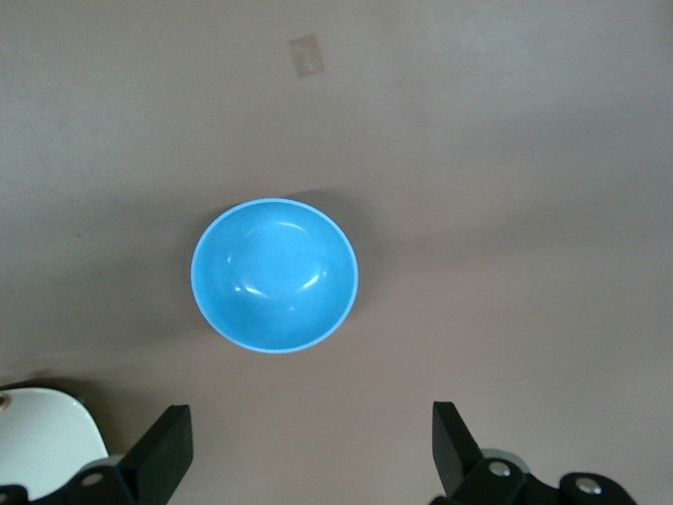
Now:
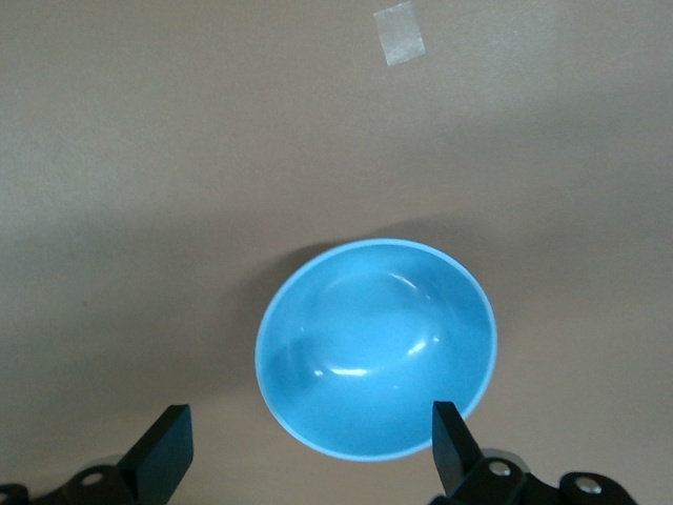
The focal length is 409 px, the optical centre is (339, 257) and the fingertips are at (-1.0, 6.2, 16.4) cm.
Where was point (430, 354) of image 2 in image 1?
[317, 287]
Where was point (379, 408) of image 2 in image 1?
[282, 321]
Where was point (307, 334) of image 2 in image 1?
[232, 264]
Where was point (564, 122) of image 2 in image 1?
[426, 125]
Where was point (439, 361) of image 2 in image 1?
[322, 292]
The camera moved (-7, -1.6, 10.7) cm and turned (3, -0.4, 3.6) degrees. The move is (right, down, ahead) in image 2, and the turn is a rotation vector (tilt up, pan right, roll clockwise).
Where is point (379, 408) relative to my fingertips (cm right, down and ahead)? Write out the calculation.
Match in image 1: (282, 321)
Lens distortion: small
With the camera's turn undone = (282, 321) rotated by (-3, 0.4, -3.6) degrees = (289, 346)
Shift in x = 289 - 379 = -90 px
Pixels from centre = 289 - 339 = -50 px
Depth = (focal length × move right - pixels from centre × move ahead) / shift = (409 × (-7) - (-50) × 10.7) / (-90) = (-2863 - (-535)) / (-90) = -2328 / (-90) = 25.9 cm
Right of the camera = (x - centre x) × depth / focal length = (379 - 339) × 25.9 / 409 = 2.5 cm
Down from the camera = (y - centre y) × depth / focal length = (408 - 257) × 25.9 / 409 = 9.6 cm
Offset = (right, down, depth) - fingertips = (2.5, 9.6, 25.9) - (-1.0, 6.2, 16.4) = (3.5, 3.4, 9.5) cm
Between the fingers? no
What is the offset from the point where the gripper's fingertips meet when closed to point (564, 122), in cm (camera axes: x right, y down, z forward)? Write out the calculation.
Match in image 1: (426, 125)
Lens distortion: small
With the camera's turn undone = (426, 125) rotated by (-3, 0.4, -3.6) degrees = (420, 143)
Shift in x = 420 - 564 = -144 px
Pixels from centre = 420 - 339 = 81 px
Depth = (focal length × move right - pixels from centre × move ahead) / shift = (409 × (-7) - 81 × 10.7) / (-144) = (-2863 - 866.7) / (-144) = -3729.7 / (-144) = 25.9 cm
Right of the camera ≈ 14.4 cm
Down from the camera ≈ -8.6 cm
Offset = (right, down, depth) - fingertips = (14.4, -8.6, 25.9) - (-1.0, 6.2, 16.4) = (15.4, -14.8, 9.5) cm
Between the fingers? no
